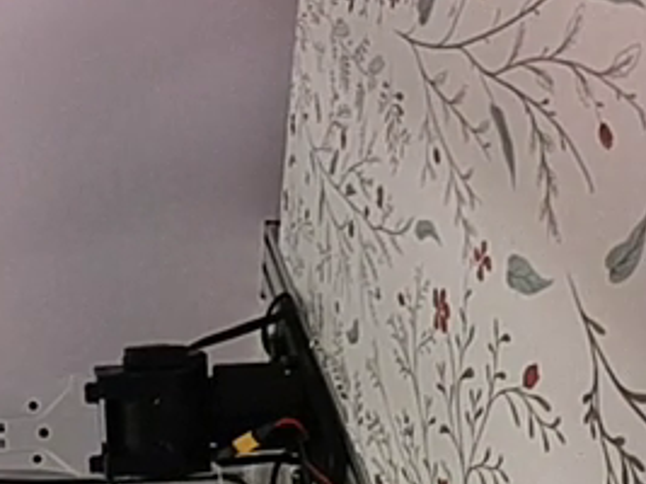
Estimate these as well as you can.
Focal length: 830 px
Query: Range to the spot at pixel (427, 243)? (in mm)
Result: The spot at pixel (427, 243) lies at roughly 354 millimeters from the camera.
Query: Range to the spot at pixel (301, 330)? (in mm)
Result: The spot at pixel (301, 330) lies at roughly 596 millimeters from the camera.
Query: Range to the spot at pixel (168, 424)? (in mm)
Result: The spot at pixel (168, 424) lies at roughly 513 millimeters from the camera.
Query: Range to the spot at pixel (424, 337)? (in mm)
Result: The spot at pixel (424, 337) lies at roughly 356 millimeters from the camera.
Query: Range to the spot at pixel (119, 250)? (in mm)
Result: The spot at pixel (119, 250) lies at roughly 733 millimeters from the camera.
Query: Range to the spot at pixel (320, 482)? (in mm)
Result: The spot at pixel (320, 482) lies at roughly 494 millimeters from the camera.
